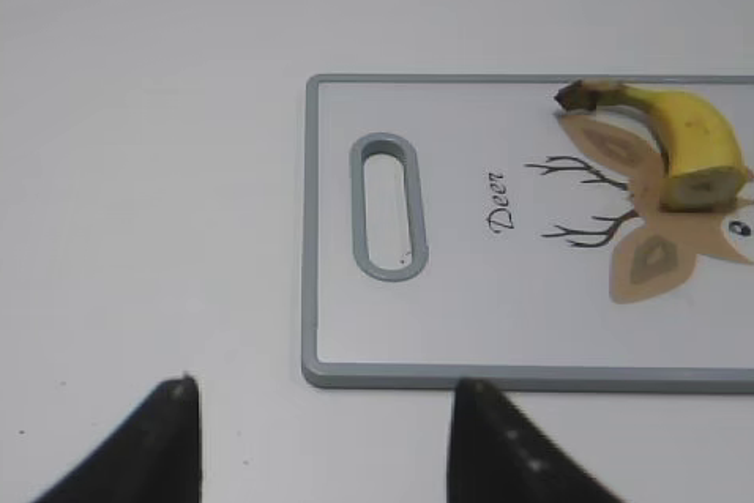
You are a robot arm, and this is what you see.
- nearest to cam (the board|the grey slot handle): The board.
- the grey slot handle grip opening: 0.040 meters.
